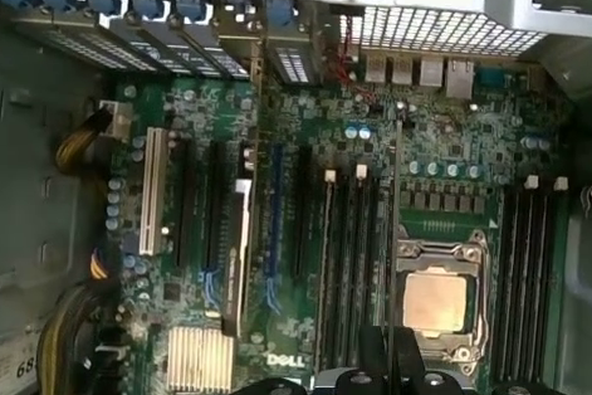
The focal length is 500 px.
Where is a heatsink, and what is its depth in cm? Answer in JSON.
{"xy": [200, 357], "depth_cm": 33.9}
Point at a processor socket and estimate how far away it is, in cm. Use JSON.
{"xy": [438, 300], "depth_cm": 34.1}
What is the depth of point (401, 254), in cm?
34.2
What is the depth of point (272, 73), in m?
0.296
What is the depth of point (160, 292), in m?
0.345
